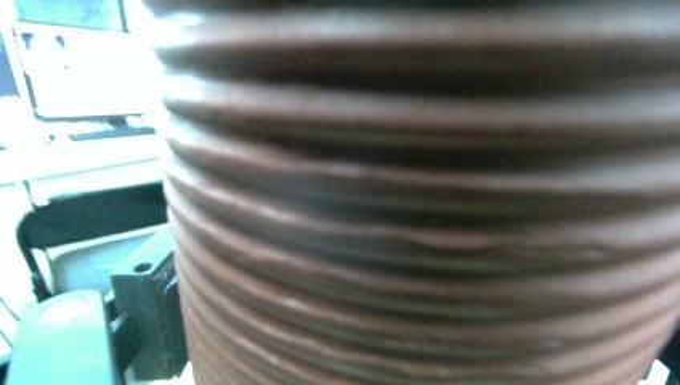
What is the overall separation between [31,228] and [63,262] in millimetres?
371

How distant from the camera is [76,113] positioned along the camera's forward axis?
1.36m

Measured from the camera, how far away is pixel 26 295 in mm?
1199

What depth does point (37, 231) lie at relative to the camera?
823mm

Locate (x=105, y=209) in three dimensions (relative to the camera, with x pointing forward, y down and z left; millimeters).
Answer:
(883, 45, 598)

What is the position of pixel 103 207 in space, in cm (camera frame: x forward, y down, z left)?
(87.7, 4.1, 59.8)

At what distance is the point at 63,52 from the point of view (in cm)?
125.4

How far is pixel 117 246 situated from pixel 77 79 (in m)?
0.67

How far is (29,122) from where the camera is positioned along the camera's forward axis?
1252 mm

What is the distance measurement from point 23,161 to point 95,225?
1.625 ft

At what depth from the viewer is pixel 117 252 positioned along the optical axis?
117.6cm

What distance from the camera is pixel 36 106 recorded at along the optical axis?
1262 mm

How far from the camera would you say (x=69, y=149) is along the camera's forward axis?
1.24m

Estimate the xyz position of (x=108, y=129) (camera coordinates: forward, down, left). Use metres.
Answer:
(1.508, -0.274, 1.008)

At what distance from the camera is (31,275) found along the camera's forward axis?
896mm
